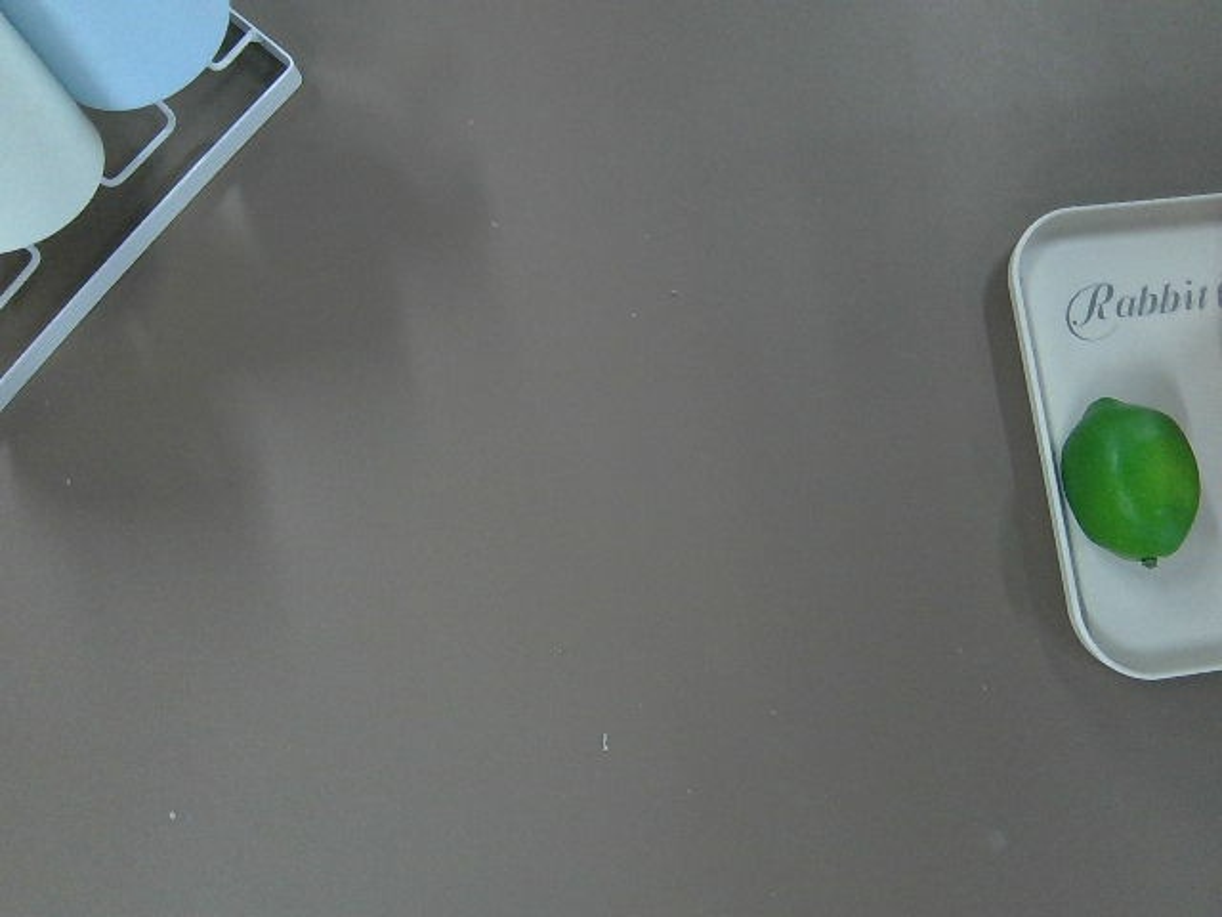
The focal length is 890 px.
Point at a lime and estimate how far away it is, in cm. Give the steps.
Pixel: (1129, 480)
Edge pixels: (1098, 545), (1164, 412)
Span in the image = √((1164 − 1098)² + (545 − 412)²) = 148 px
Actual span ≈ 6.3 cm
Depth = focal length × actual span ÷ span in the image = 890 × 6.3 ÷ 148 = 37.9 cm
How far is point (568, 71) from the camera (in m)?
0.428
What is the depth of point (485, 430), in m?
0.404
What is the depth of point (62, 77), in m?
0.317
